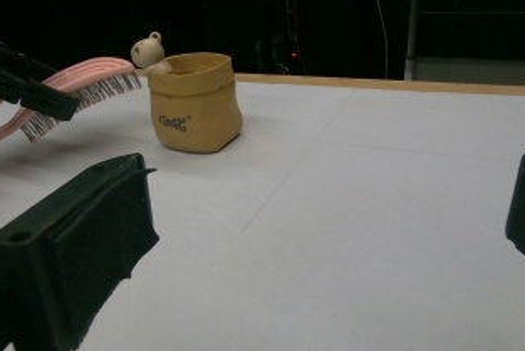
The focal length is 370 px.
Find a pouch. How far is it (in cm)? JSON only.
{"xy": [193, 101], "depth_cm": 31.1}
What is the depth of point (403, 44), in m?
1.65
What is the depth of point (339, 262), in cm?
20.9
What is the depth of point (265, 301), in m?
0.19
